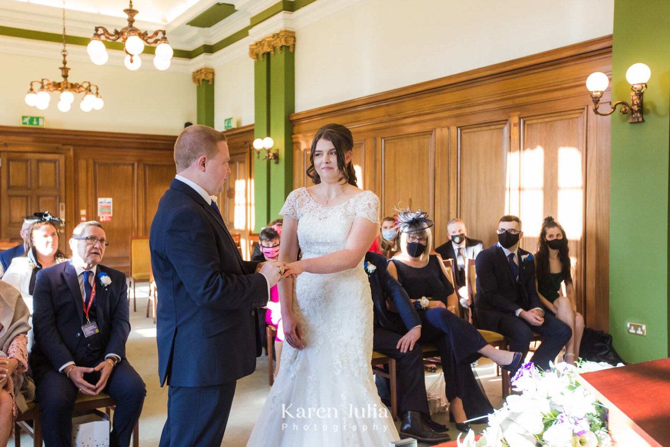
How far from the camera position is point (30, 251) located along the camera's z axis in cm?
409

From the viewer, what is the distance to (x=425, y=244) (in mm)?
4281

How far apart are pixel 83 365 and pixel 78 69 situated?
9727mm

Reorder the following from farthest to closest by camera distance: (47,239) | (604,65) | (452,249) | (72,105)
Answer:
(72,105)
(452,249)
(604,65)
(47,239)

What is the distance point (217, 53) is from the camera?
38.2 feet

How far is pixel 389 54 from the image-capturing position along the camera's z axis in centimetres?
750

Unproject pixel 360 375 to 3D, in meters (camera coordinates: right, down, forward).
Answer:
(0.12, 0.73, 2.68)

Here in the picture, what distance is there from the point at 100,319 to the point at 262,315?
2.00 meters

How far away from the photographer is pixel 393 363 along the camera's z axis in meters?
3.88

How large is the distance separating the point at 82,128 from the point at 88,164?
747mm

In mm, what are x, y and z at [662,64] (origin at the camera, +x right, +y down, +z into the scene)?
(2569, -1247, 4355)

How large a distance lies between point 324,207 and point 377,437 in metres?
1.14

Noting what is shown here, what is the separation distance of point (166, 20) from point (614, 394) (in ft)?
38.6

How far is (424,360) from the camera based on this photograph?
15.5 ft

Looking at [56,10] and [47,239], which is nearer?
[47,239]

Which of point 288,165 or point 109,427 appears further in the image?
point 288,165

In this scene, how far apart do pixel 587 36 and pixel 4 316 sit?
518 cm

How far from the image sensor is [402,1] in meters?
7.21

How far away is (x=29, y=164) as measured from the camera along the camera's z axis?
11.0 metres

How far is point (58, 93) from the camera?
11.2 m

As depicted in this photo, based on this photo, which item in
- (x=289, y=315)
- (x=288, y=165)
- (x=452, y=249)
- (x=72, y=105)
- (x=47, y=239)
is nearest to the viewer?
(x=289, y=315)

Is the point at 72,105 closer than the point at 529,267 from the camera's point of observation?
No

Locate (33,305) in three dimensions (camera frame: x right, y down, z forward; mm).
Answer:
(-1731, 469, 3191)
